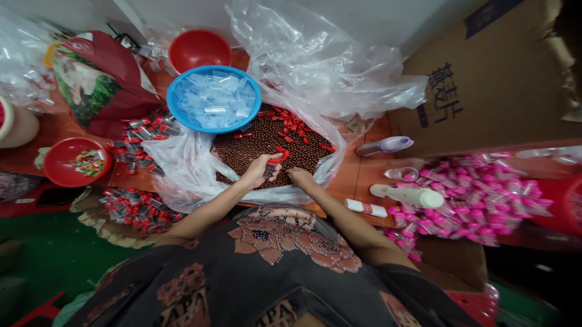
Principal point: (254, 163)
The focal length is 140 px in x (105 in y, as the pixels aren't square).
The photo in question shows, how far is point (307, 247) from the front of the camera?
181mm

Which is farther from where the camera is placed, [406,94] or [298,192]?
[298,192]

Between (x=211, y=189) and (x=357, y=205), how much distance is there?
1.855ft

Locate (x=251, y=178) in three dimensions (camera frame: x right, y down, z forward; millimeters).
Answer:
(-7, 43, 316)

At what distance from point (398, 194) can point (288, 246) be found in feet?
1.697

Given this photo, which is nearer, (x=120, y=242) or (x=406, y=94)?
(x=406, y=94)

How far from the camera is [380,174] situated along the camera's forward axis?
0.601 meters

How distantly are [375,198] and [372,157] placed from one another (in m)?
0.225

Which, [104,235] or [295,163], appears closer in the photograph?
[295,163]

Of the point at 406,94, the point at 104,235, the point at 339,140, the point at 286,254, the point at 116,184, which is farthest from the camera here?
the point at 104,235

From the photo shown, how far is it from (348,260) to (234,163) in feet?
1.594

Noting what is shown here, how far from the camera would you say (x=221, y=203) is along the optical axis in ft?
1.036

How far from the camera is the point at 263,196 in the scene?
50.4 centimetres

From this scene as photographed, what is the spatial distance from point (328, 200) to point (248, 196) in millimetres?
254

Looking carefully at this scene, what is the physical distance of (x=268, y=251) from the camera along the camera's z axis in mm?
173

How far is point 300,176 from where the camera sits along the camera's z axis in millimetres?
464

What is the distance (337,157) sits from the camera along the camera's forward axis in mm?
517

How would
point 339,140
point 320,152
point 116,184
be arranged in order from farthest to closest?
point 116,184
point 320,152
point 339,140

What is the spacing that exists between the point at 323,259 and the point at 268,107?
632 millimetres

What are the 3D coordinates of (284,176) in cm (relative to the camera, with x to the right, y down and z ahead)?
(11.7, 6.4, 55.5)

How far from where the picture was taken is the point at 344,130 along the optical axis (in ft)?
1.950

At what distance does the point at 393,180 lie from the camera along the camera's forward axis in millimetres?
590

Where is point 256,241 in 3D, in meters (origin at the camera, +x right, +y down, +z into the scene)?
(0.002, 0.133, 0.184)
